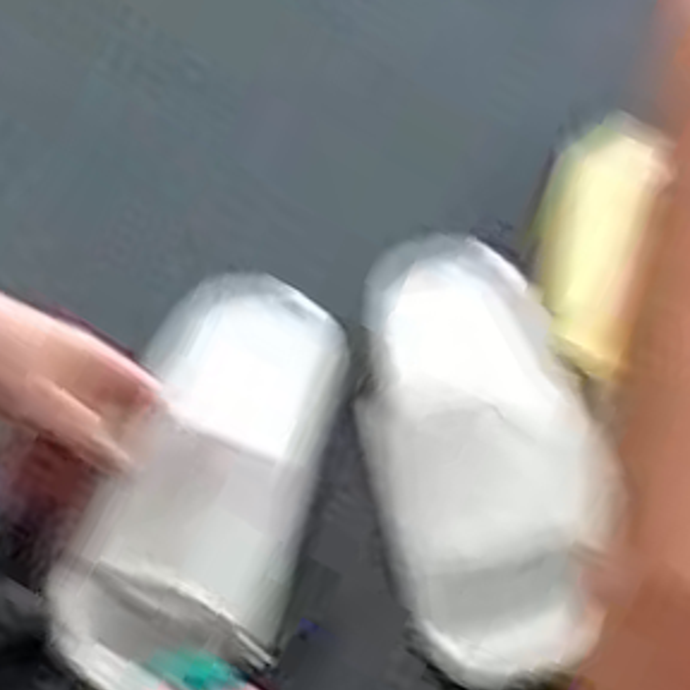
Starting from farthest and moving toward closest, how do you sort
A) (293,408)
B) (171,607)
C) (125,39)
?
(125,39) > (293,408) > (171,607)

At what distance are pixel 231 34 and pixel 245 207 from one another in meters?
0.140

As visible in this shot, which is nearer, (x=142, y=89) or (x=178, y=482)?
(x=178, y=482)

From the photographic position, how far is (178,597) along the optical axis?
71.9 centimetres

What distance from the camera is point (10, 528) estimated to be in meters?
0.730

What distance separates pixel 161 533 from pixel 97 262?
0.529 meters

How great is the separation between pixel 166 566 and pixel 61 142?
0.565 metres

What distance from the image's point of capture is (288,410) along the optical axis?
79.0 cm

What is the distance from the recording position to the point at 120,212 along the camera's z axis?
1217 mm

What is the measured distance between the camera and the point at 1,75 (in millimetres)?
1154

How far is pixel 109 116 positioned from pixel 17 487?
54.2cm

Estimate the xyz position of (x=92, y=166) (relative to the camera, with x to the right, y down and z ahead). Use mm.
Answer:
(-209, -147, 1205)

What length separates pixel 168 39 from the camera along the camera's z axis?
1.210m

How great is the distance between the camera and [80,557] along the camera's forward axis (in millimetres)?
708

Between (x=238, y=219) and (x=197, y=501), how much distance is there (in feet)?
1.779

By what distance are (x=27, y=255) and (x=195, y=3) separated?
24.7 cm

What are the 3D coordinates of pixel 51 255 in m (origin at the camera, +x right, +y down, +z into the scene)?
(-0.243, -0.075, 1.198)

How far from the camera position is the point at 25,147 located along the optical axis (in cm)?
117.9

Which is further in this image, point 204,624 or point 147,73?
point 147,73

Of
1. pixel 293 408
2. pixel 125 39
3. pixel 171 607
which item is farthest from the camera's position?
pixel 125 39

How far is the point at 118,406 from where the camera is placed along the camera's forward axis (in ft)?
2.488

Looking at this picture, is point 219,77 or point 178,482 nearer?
point 178,482

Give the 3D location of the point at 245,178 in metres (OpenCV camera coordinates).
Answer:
(-0.085, -0.140, 1.245)
